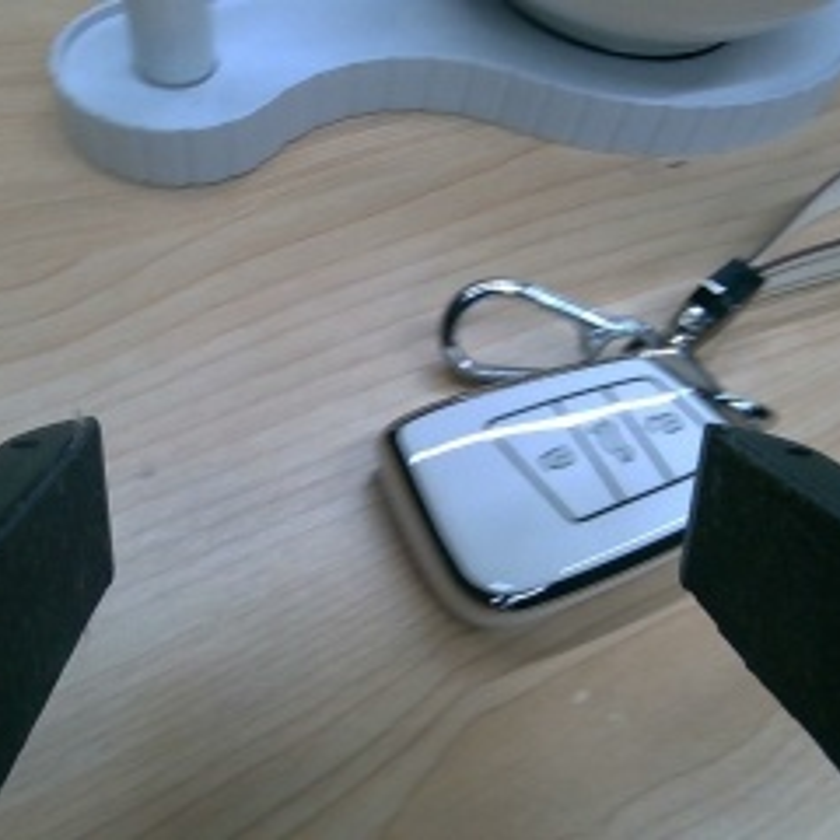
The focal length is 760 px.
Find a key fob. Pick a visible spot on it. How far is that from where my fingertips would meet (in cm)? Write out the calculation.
Where the fingertips would meet: at (390, 471), depth ≈ 11.4 cm
Key fob: at (540, 470), depth ≈ 12.9 cm
Forward = object depth − fingertip depth = 12.9 − 11.4 = 1.5 cm
Right of the fingertips ≈ 2.7 cm
Down from the fingertips ≈ 0.1 cm
Straight-line distance = √(forward² + right² + down²) = √(1.5² + 2.7² + 0.1²) = 3.1 cm
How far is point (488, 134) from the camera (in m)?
0.201
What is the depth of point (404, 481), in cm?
13.0
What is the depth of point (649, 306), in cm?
17.4
